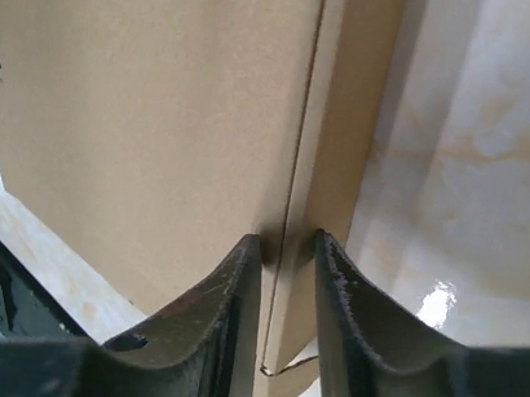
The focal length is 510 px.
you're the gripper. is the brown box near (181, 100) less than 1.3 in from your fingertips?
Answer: No.
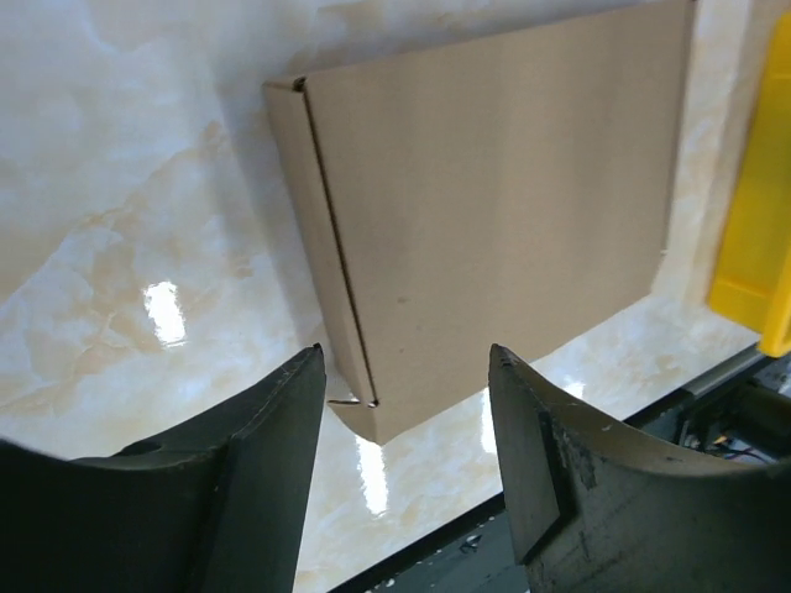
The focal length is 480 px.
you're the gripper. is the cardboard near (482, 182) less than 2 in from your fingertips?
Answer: No.
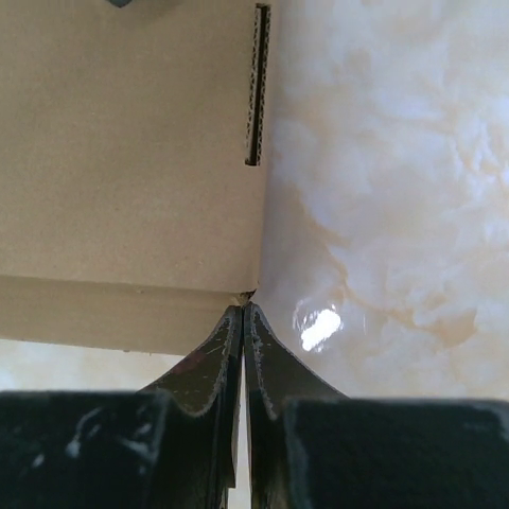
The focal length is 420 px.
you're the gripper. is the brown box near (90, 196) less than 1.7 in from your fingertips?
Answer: No.
